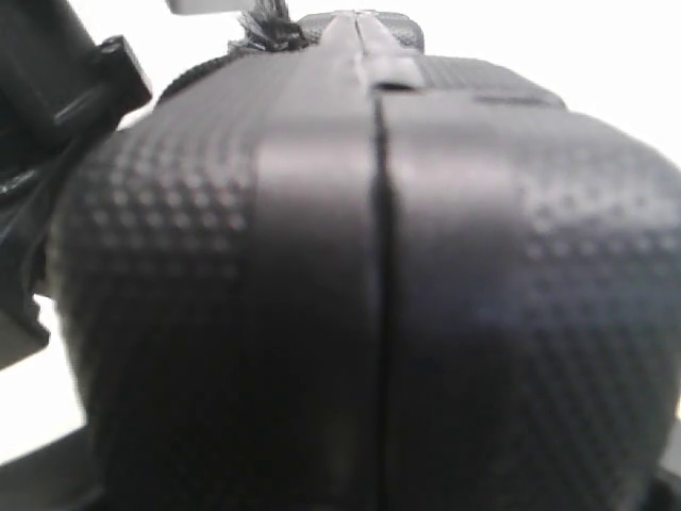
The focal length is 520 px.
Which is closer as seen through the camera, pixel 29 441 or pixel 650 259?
pixel 650 259

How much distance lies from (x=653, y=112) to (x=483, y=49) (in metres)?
0.15

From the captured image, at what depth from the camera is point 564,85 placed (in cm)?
44.9

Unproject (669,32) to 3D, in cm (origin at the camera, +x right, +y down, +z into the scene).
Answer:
(25.7, -15.6, 41.1)

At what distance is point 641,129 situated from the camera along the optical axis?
44.1 centimetres

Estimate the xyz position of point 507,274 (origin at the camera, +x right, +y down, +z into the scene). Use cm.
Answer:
(1.5, 0.4, 4.8)

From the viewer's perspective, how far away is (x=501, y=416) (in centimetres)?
5.1

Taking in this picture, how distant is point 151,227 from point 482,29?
0.47 metres

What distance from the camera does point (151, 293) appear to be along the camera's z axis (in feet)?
0.16

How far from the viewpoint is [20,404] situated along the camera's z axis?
0.970ft

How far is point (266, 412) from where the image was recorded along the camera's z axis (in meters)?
0.05

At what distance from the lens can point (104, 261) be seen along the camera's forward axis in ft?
0.16

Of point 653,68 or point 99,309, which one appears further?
point 653,68

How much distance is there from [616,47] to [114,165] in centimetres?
47.1

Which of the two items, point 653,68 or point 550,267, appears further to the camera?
point 653,68

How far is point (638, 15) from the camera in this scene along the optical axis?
16.39 inches
